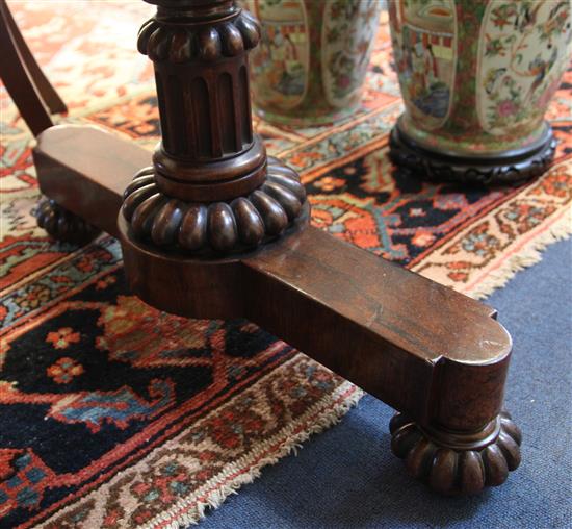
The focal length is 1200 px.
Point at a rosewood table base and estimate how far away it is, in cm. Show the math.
Location: (321, 317)
Opposite edges: (34, 150), (517, 429)
Apparent span = √((517 − 34)² + (429 − 150)²) = 558 px
True span ≈ 54.0 cm
Depth = focal length × true span / apparent span = 1200 × 54.0 / 558 = 116.1 cm
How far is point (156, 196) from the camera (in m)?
1.235
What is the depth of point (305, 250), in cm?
123.0
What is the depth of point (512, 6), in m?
1.506
